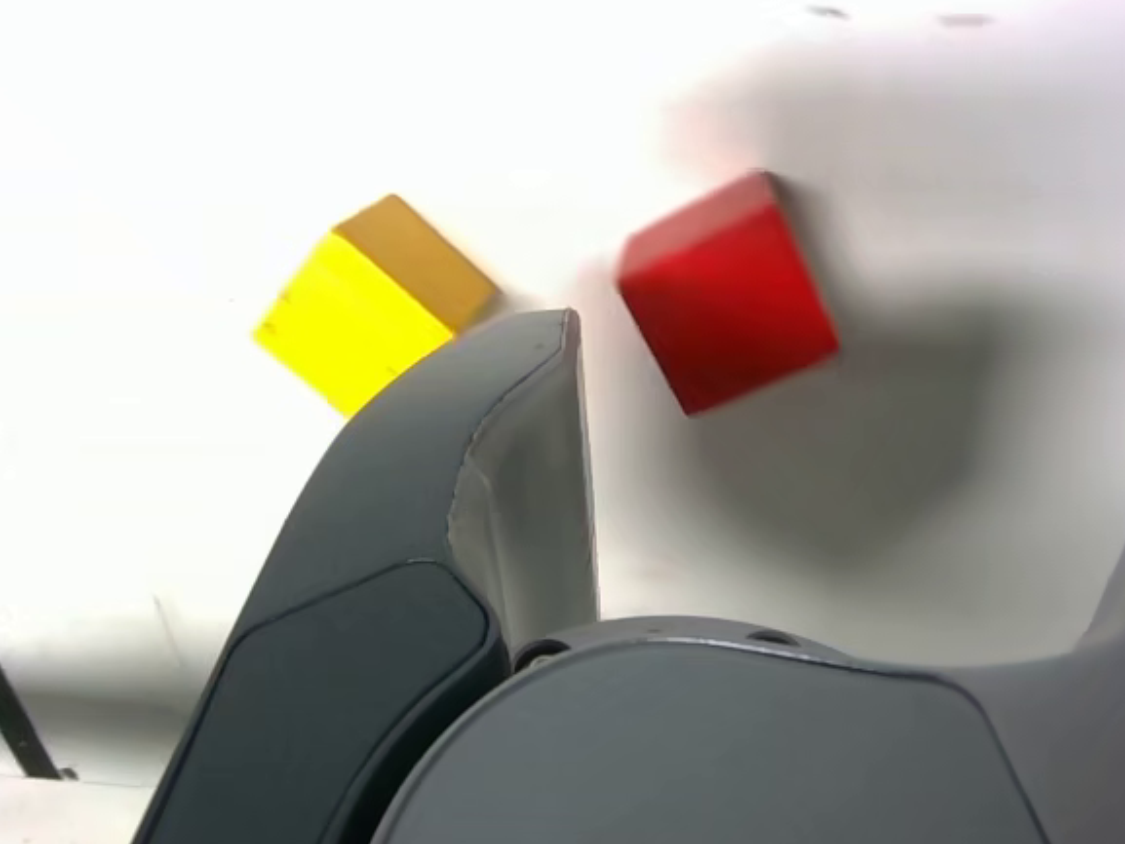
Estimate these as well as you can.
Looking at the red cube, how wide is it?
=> 0.040 metres
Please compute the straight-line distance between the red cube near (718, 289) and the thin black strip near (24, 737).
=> 0.388 metres
